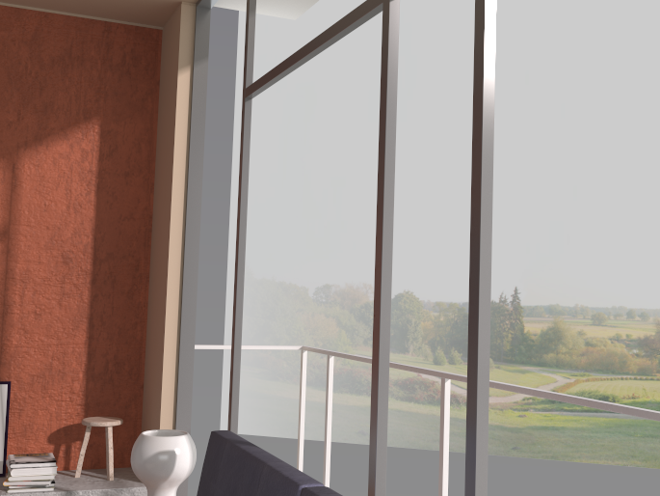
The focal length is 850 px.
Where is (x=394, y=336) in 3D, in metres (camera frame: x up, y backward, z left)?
(-2.25, -21.90, -1.65)

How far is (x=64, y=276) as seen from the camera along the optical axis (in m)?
5.42

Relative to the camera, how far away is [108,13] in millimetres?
5481

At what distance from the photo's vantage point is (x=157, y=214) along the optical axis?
5495 mm

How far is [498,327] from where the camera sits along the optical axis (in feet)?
69.4

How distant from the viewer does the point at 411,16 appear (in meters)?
22.3

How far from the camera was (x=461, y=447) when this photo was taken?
836 inches

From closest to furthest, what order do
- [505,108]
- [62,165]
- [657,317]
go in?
[62,165] → [657,317] → [505,108]

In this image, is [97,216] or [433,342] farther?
[433,342]

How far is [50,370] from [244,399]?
1796 cm

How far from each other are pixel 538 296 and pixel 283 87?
8.79 meters

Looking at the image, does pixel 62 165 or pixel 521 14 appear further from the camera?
pixel 521 14

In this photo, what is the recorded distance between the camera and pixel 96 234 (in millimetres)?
5507

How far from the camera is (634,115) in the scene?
67.2ft

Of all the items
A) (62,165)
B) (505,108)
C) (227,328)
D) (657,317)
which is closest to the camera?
(62,165)

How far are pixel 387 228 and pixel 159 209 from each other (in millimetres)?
3086

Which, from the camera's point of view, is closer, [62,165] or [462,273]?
[62,165]

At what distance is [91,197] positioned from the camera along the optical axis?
18.0 feet

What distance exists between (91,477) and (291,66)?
9.69ft

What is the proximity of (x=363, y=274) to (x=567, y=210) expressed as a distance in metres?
5.40

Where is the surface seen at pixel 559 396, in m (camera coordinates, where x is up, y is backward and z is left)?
(-0.52, -3.00, -0.81)

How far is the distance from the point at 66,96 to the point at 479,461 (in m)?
4.18

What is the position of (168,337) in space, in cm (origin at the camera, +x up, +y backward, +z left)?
(-52, -508, 95)
